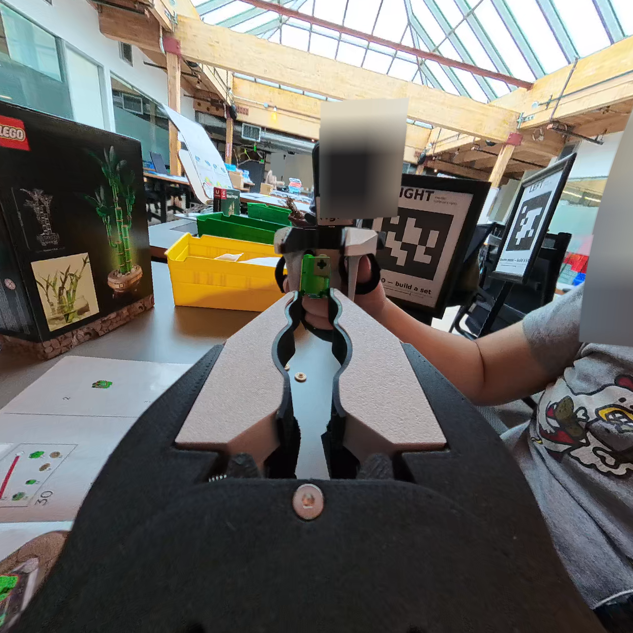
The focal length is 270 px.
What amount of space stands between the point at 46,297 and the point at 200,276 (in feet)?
0.698

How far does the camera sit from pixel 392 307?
0.337 meters

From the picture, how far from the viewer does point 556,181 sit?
0.669 metres

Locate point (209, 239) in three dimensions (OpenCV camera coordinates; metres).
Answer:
(-0.260, -0.186, 0.645)

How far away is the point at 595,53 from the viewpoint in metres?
4.409

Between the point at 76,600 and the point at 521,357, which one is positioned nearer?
the point at 76,600

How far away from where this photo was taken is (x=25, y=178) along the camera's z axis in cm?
26.1

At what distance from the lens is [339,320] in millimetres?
108

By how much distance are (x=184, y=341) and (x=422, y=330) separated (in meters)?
0.353

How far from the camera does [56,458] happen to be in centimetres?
22.1

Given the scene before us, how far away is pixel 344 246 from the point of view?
0.151 m

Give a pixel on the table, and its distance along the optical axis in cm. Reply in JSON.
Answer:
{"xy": [164, 328], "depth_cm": 43.3}

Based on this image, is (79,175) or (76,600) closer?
(76,600)

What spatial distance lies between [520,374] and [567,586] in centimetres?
38.1

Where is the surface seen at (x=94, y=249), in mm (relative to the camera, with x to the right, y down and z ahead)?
(-290, -88, 347)

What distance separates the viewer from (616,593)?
0.209 m

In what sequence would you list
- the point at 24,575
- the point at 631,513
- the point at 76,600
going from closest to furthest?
the point at 76,600 → the point at 24,575 → the point at 631,513

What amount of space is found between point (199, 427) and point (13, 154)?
0.359 metres
